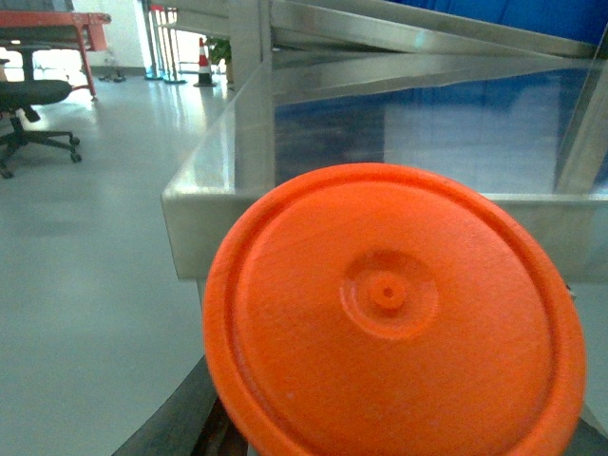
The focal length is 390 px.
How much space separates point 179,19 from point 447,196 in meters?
0.80

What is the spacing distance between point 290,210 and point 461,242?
0.03 m

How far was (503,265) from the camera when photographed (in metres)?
0.06

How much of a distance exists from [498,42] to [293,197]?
0.78 m

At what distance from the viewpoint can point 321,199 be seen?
65mm

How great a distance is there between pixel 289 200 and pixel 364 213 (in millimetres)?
13

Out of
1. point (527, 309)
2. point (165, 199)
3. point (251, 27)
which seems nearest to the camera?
point (527, 309)

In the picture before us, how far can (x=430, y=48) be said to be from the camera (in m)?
0.66

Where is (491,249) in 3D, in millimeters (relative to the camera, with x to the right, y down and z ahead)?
(30, 2, 64)

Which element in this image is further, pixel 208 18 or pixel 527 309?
pixel 208 18

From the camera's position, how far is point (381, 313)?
0.07m

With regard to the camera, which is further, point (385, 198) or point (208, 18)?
point (208, 18)

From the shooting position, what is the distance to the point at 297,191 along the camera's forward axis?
0.07m

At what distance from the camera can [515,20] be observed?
70.0cm

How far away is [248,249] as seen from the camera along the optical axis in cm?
6.4

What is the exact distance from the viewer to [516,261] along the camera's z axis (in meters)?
0.06

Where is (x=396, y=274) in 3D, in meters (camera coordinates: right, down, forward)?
(0.015, 0.006, 0.065)

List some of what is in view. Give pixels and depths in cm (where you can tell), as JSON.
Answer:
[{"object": "capacitor", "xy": [389, 314], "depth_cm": 6.5}, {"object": "red-framed bench", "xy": [58, 23]}, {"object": "traffic cone", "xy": [204, 62]}, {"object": "office chair", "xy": [34, 92]}]
